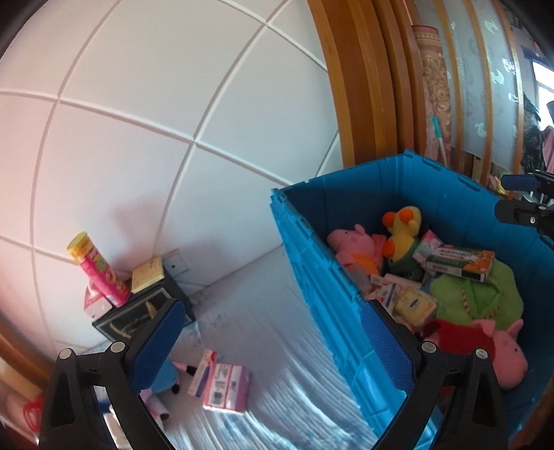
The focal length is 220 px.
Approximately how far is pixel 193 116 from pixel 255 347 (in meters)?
0.601

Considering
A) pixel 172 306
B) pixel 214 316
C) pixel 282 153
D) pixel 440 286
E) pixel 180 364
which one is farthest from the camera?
pixel 282 153

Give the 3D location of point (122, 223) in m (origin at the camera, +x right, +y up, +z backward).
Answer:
(-0.414, 0.009, -0.480)

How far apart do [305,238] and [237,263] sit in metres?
0.462

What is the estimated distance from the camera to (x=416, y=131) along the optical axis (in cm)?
72.3

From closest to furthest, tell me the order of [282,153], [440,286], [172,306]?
[172,306] < [440,286] < [282,153]

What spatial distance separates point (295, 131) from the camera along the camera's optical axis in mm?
636

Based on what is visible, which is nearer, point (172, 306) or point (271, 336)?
point (172, 306)

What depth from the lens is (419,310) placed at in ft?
0.936

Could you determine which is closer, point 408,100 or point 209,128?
point 209,128

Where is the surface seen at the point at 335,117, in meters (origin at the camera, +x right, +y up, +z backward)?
(0.205, 0.382, -0.682)

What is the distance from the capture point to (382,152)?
0.667m

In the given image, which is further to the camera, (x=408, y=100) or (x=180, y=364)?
(x=408, y=100)

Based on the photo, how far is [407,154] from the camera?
0.498 metres

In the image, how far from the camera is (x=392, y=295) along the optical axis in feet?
1.167

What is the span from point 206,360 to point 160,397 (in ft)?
0.620

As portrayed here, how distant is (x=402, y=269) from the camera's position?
465 millimetres

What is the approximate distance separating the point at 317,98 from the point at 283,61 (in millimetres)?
170

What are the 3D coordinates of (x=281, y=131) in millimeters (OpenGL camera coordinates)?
(15, 281, -613)

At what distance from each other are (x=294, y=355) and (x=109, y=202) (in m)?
0.599

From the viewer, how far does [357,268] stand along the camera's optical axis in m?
0.426

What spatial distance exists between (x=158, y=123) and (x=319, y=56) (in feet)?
1.764

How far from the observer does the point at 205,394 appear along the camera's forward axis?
338 millimetres
